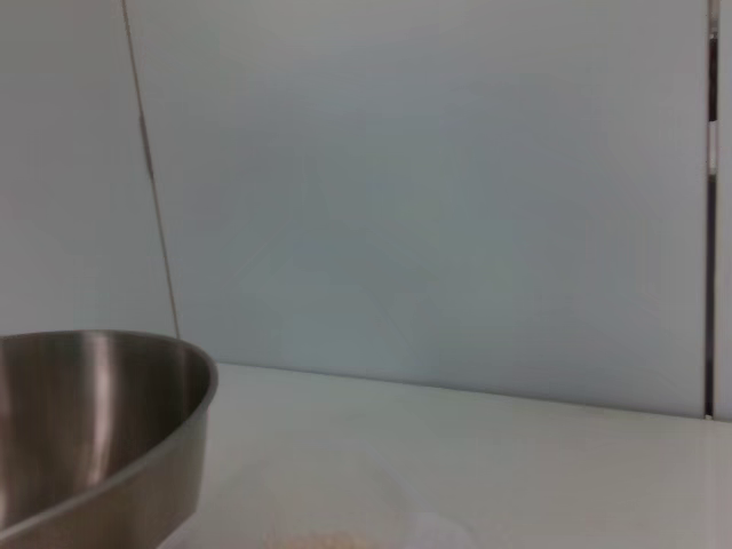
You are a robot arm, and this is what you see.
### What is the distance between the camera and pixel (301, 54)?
44.4 cm

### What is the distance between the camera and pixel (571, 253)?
40.7 cm

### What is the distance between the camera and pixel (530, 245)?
41.6 cm

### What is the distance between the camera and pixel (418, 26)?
40.8 cm

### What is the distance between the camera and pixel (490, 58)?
39.6 cm

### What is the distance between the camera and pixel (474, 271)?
43.5 cm

